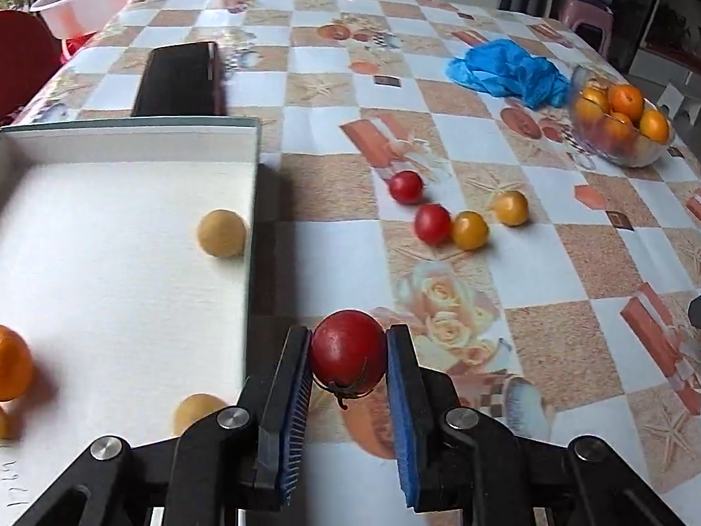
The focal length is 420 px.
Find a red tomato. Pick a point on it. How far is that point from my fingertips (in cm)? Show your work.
Where the fingertips would meet: pixel (349, 339), depth ≈ 13.1 cm
Red tomato: pixel (434, 220), depth ≈ 24.2 cm
Forward = object depth − fingertip depth = 24.2 − 13.1 = 11.1 cm
Right of the fingertips ≈ 4.9 cm
Down from the fingertips ≈ -4.0 cm
Total distance = √(forward² + right² + down²) = √(11.1² + 4.9² + (-4.0)²) = 12.8 cm
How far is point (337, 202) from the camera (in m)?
0.27
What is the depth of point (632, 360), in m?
0.21
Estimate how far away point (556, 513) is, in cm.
5.8
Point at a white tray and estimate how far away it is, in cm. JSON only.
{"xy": [66, 235], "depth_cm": 21.7}
